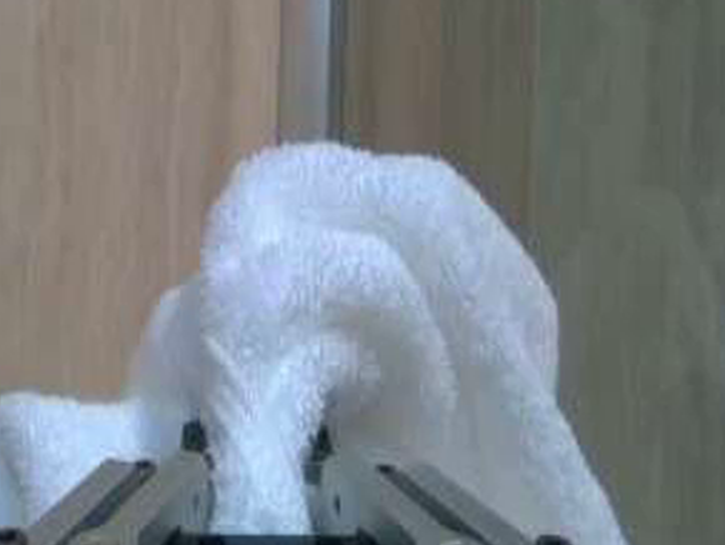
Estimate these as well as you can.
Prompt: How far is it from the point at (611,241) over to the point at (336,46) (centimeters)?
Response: 23.1

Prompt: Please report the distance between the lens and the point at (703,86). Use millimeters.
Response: 564

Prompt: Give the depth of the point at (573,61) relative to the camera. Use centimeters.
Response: 59.4

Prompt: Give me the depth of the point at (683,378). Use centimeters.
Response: 57.7

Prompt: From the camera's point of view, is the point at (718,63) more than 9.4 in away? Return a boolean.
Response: true

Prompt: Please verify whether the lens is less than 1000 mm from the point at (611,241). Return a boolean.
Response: true

